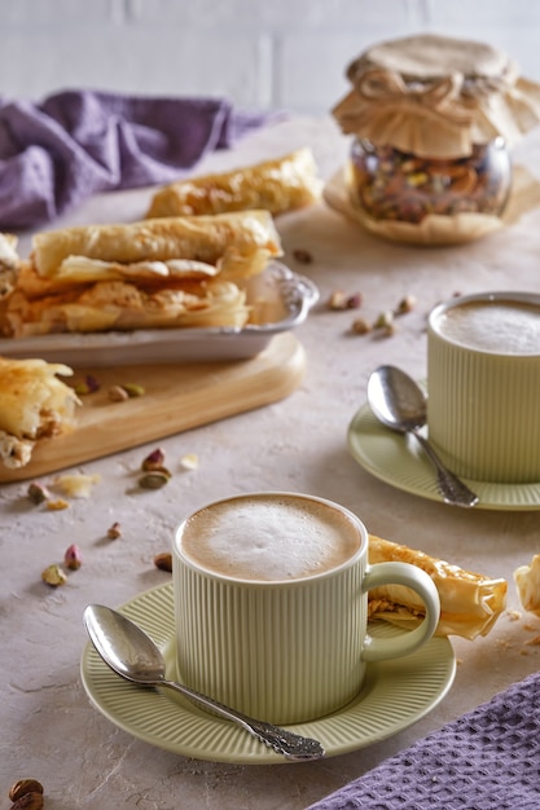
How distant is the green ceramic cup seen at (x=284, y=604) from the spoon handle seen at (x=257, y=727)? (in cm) 4.8 cm
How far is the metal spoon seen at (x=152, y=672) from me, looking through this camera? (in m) 0.761 m
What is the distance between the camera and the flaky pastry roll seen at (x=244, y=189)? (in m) 1.341 m
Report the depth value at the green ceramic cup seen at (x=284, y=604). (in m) 0.727 m
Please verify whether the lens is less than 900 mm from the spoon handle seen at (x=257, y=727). yes
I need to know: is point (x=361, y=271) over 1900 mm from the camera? no
